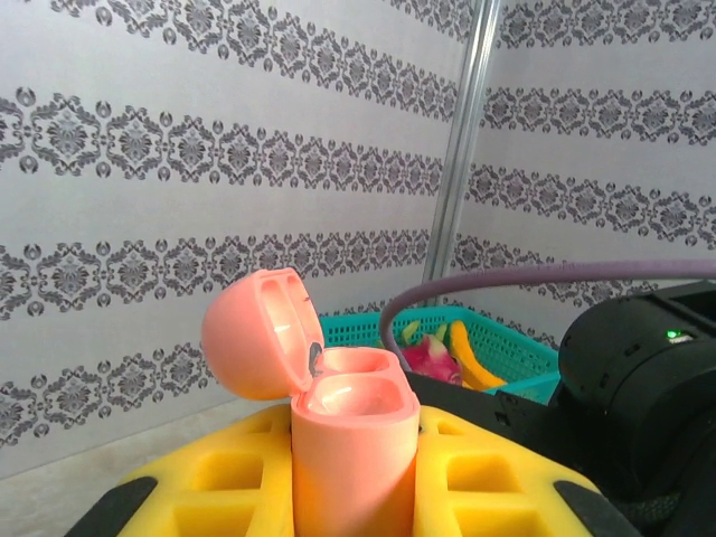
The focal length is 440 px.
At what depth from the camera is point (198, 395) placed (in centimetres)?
57.6

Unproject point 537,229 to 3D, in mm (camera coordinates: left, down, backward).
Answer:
(-321, -73, -753)

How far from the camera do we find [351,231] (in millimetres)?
704

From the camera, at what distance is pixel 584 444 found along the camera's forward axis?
0.174 meters

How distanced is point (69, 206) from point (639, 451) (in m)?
0.465

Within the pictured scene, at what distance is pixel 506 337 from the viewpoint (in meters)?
0.744

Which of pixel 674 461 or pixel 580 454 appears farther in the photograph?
pixel 580 454

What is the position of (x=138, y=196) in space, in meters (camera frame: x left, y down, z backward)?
(0.220, -0.079, -0.454)

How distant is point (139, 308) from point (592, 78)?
2.364 ft

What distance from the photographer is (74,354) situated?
1.477 feet

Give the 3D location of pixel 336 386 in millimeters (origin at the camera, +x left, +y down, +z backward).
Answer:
(3, 20, -78)

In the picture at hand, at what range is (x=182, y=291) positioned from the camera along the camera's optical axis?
0.520m

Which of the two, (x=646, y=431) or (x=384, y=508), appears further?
(x=646, y=431)

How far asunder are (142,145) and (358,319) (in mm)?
404

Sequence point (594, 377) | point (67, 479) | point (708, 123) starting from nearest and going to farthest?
point (594, 377)
point (67, 479)
point (708, 123)

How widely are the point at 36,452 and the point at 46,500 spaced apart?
0.057 meters

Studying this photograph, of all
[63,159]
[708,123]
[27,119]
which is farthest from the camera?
[708,123]

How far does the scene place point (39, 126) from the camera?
0.379 metres

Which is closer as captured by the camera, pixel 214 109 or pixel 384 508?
pixel 384 508

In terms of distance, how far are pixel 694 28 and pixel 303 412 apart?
0.781 meters

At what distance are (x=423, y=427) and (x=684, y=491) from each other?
106mm

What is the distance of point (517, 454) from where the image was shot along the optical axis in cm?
6.8

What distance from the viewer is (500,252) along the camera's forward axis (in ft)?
2.632
